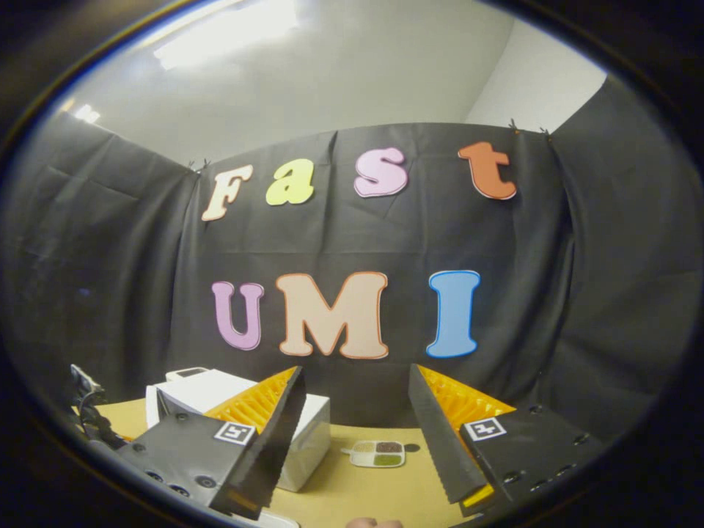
sensor-to-spot at [541, 314] distance (millimetres)	579
the spot at [415, 149] → the black cloth at pixel [339, 235] length (millimetres)	463
range to the black cloth at pixel [339, 235] (millimetres)	780
